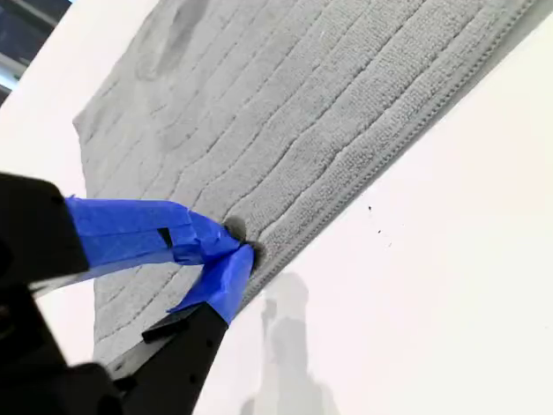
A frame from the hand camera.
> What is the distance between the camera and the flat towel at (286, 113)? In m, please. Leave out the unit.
0.19
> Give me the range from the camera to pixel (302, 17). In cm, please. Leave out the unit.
20
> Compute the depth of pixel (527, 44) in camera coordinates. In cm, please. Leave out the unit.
12
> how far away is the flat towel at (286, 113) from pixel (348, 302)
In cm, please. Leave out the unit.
10
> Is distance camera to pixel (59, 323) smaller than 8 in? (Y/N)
N
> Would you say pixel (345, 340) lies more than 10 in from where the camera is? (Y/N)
N
